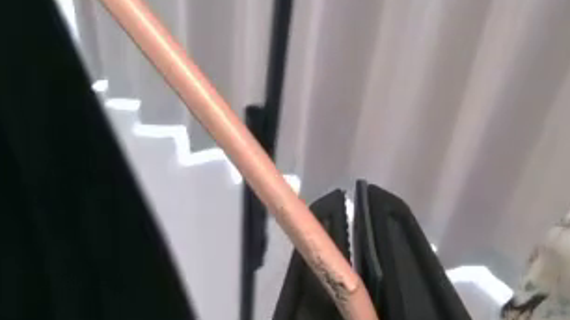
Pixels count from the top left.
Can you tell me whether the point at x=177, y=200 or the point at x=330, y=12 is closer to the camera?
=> point at x=330, y=12
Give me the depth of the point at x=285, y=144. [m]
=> 1.6
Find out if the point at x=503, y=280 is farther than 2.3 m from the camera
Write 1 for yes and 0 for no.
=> 0
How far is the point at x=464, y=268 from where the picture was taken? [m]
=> 1.5
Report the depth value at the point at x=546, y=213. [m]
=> 1.3
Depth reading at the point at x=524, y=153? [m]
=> 1.2
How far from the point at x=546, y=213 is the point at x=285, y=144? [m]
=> 0.7
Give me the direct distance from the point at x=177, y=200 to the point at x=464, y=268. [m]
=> 0.8
